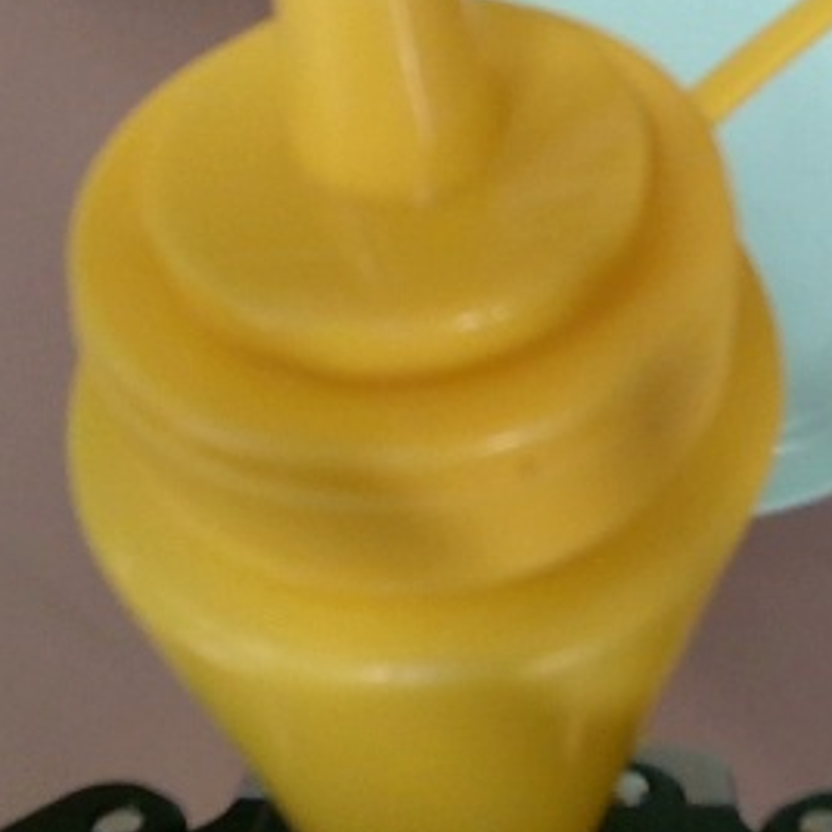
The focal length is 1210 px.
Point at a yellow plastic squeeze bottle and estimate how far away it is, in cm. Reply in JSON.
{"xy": [417, 414], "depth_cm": 7.1}
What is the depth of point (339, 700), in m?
0.074
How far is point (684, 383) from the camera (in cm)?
7.8
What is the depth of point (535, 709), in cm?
7.9
